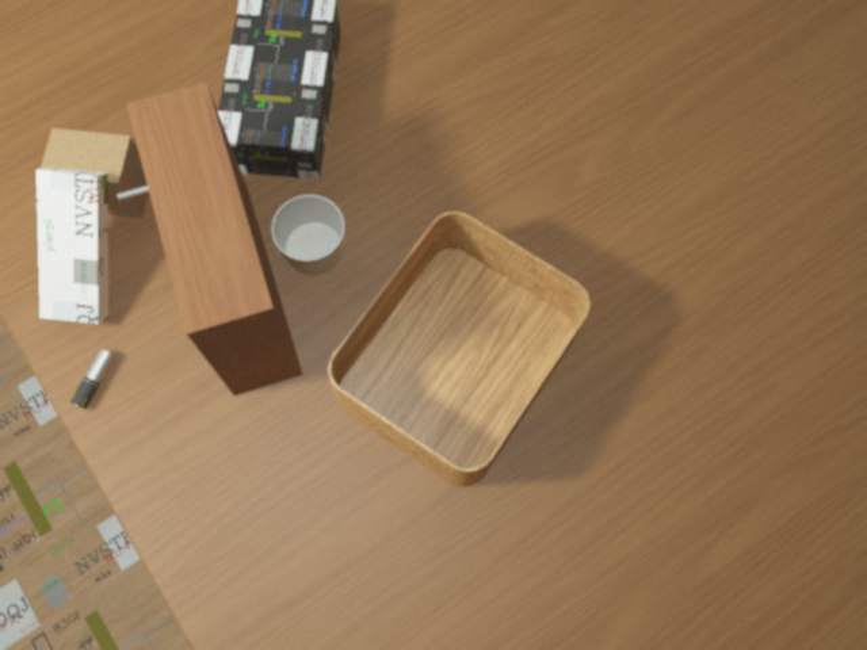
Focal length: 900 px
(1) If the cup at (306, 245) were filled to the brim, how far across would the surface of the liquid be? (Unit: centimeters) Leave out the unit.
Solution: 5.8
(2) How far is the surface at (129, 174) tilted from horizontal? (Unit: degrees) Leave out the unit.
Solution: 90
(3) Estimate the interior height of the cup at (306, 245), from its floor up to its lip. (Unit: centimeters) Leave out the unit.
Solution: 4.1
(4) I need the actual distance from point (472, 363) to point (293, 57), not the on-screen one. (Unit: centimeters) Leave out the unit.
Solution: 31.5
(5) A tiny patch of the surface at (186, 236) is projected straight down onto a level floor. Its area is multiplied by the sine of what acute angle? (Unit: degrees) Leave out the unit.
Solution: 90
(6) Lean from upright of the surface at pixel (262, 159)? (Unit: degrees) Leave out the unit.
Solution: 0
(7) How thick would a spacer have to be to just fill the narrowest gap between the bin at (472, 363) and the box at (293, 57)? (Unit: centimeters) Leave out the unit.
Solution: 12.7
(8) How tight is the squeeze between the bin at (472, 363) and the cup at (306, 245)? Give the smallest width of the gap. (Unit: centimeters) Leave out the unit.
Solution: 6.0
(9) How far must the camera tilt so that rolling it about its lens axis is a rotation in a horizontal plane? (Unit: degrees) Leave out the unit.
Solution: 19
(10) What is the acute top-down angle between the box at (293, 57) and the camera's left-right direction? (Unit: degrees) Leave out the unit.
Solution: 85
